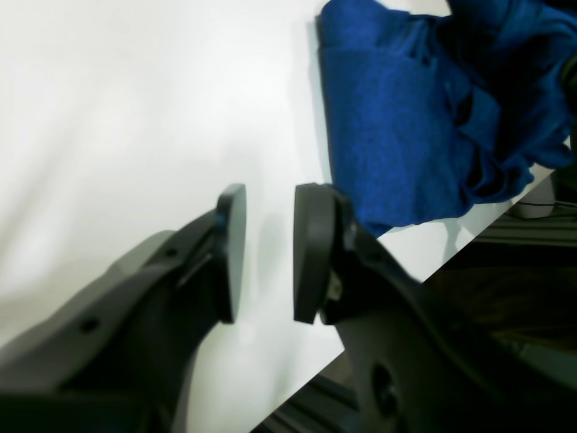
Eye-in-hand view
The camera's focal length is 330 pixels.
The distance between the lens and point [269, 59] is 18 cm.
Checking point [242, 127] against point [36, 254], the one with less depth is point [36, 254].
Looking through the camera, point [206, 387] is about 15 cm away.
